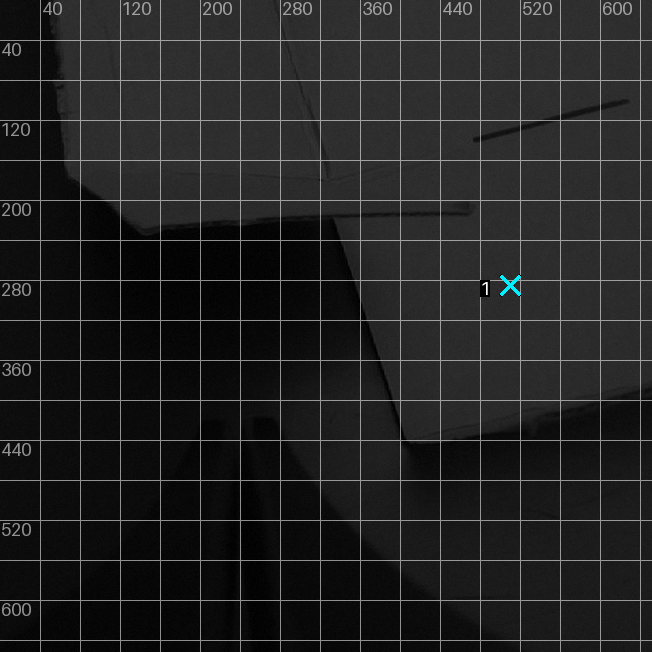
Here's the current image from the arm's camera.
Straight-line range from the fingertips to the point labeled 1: 14.5 cm.
